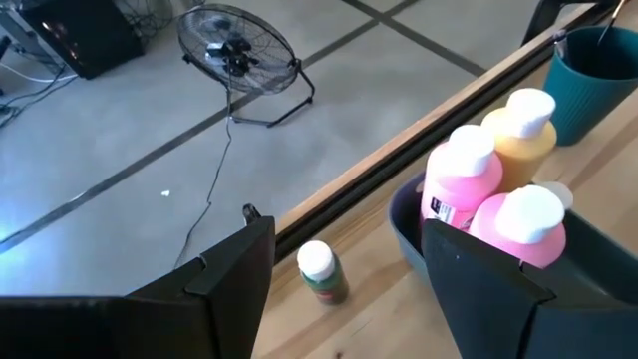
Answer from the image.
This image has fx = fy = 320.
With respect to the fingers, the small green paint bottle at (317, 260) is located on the left.
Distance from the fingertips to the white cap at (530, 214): 0.118 m.
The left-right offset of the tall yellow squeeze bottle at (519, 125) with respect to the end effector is 0.121 m right.
